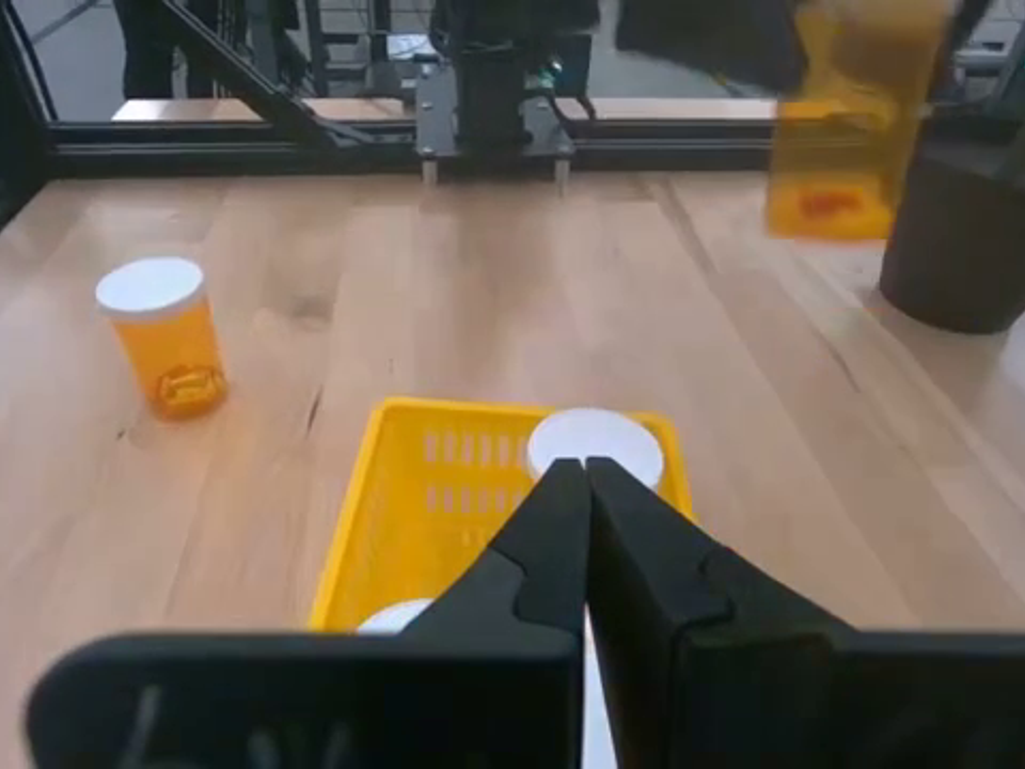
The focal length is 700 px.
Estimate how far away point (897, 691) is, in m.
0.034
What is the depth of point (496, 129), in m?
0.556
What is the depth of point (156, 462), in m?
0.308
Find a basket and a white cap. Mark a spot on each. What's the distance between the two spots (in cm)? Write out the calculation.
Basket: at (443, 481), depth ~ 27.3 cm
White cap: at (148, 289), depth ~ 29.6 cm
Offset in the image plane ~ 15.2 cm
Depth offset = 29.6 - 27.3 = 2.3 cm
Distance = sqrt(offset in the image plane**2 + depth offset**2) = sqrt(15.2**2 + 2.3**2) = 15.4 cm
